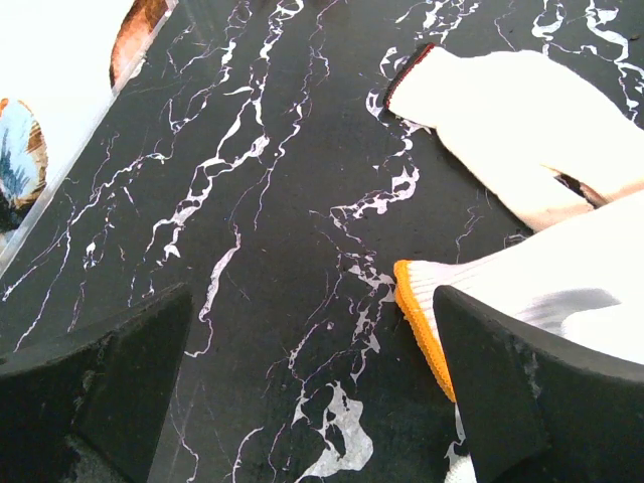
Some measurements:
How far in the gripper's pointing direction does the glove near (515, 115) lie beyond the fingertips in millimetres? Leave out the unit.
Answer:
137
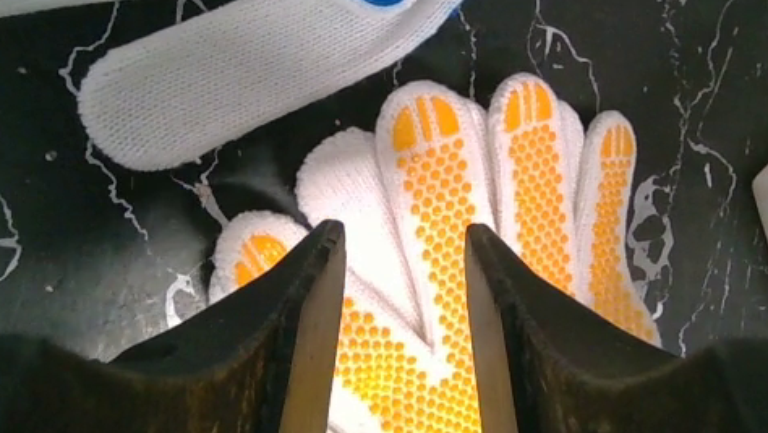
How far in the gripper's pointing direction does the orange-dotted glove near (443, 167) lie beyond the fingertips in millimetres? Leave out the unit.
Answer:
30
